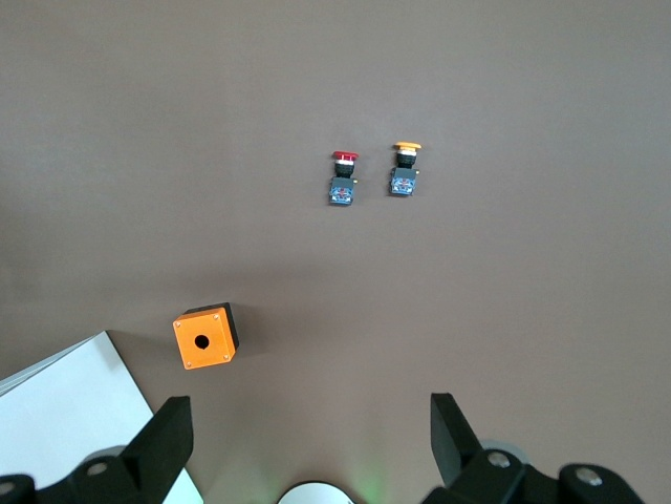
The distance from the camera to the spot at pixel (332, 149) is 62 cm.
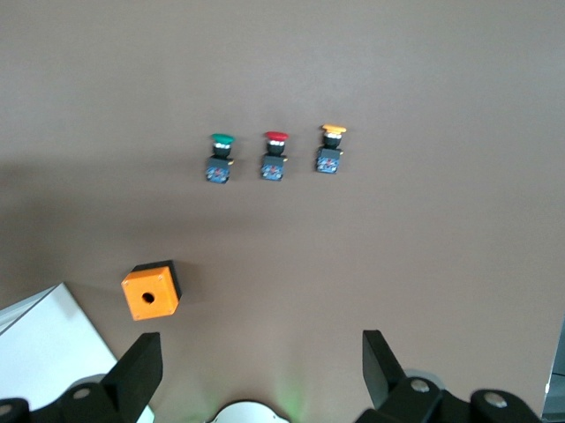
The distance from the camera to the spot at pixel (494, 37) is 55 cm.
